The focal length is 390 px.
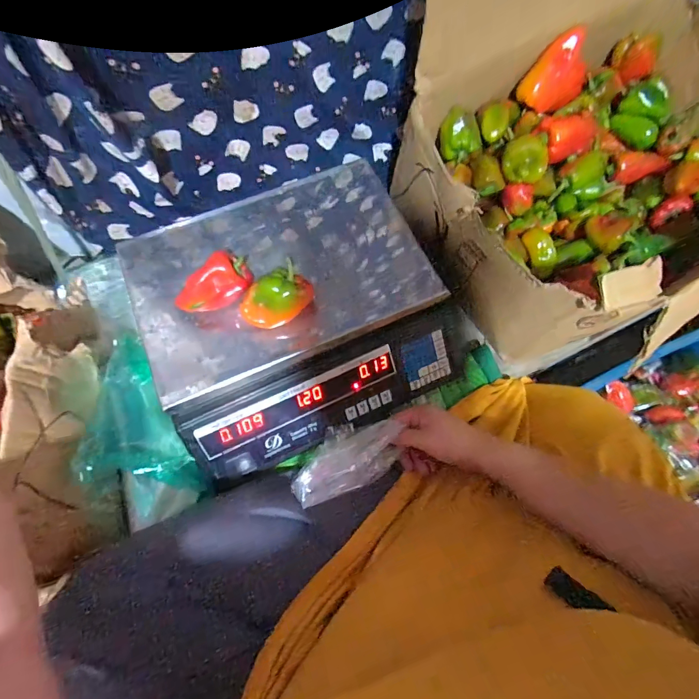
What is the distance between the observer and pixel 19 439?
330mm

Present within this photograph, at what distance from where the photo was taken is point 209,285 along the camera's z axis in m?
0.40

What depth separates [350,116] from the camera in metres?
0.54

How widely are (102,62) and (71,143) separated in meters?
0.09

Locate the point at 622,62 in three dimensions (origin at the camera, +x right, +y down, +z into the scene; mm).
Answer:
(425, -447, 608)

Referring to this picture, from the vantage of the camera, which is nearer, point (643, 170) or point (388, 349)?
point (388, 349)

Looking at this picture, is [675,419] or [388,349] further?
[675,419]

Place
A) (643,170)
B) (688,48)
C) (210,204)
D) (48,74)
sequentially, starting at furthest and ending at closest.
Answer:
1. (688,48)
2. (643,170)
3. (210,204)
4. (48,74)

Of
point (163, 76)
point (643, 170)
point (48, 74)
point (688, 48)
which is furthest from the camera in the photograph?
point (688, 48)

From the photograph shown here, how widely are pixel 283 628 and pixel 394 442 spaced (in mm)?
217

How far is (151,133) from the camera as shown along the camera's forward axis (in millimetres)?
439

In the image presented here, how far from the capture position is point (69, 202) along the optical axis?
0.46 metres

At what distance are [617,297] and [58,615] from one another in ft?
1.87

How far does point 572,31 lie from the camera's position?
0.52m

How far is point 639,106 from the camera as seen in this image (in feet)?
1.95

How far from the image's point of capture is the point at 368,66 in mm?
496

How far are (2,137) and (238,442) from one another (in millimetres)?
365

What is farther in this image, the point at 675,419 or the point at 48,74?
the point at 675,419

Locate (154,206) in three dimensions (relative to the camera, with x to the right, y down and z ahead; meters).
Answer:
(-0.248, -0.183, 0.497)

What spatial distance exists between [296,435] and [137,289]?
0.25m

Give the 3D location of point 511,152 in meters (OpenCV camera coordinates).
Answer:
(0.226, -0.275, 0.545)

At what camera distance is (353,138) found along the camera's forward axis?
1.866ft

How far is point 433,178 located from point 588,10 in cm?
50.0
